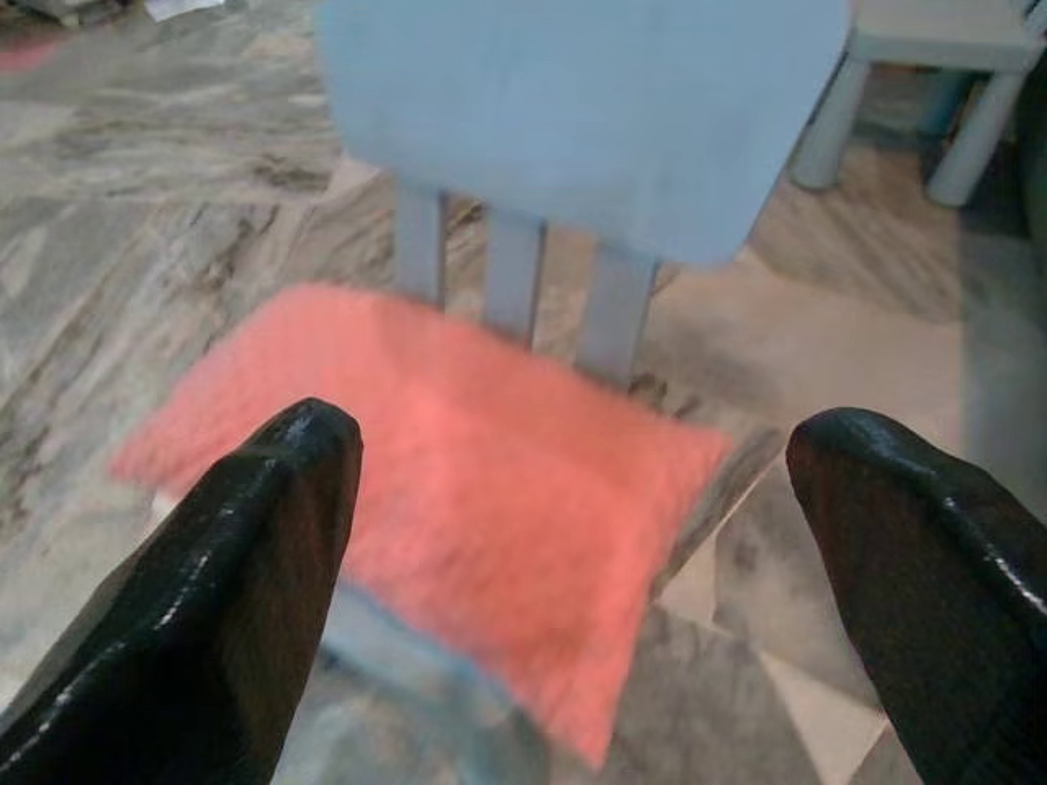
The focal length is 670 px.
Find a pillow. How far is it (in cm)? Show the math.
Pixel: (442, 442)
Edge pixels: (369, 590), (516, 348)
Size in the image = sqrt((516 - 369)**2 + (590 - 348)**2) = 283 px
Actual size ~ 20.3 cm
Depth = focal length * actual size / size in the image = 670 * 20.3 / 283 = 48.1 cm
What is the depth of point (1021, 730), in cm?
6.1
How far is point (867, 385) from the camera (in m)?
0.931
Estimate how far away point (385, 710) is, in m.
0.702
